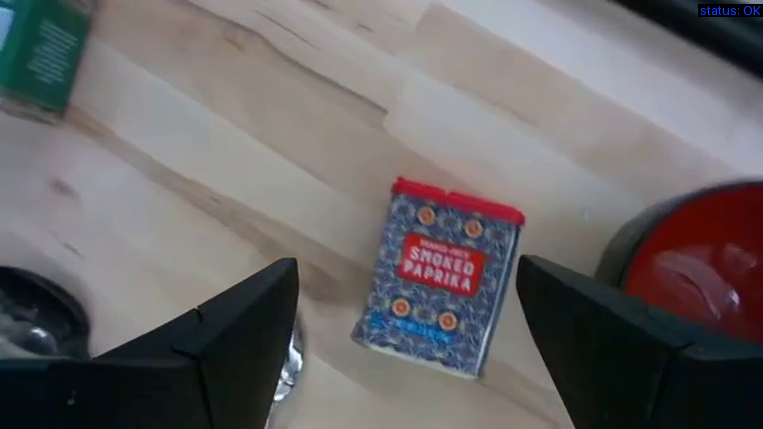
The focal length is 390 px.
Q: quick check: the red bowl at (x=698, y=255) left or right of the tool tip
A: Right.
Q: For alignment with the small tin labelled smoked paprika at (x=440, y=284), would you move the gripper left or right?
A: Right.
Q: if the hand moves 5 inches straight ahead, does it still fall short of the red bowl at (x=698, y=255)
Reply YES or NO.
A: NO.
